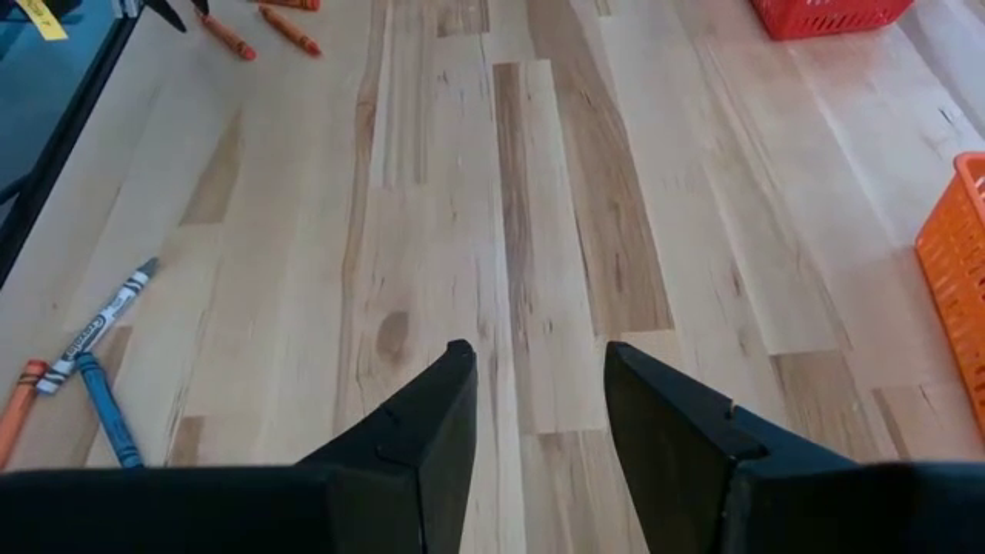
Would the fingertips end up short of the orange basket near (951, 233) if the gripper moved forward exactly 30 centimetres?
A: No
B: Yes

A

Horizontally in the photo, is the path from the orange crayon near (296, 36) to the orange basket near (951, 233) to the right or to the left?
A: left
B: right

B

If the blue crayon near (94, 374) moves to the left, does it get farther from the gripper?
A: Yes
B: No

A

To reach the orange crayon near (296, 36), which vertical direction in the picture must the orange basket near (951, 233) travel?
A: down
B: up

B

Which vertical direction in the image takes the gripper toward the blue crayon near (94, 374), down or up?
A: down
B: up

A

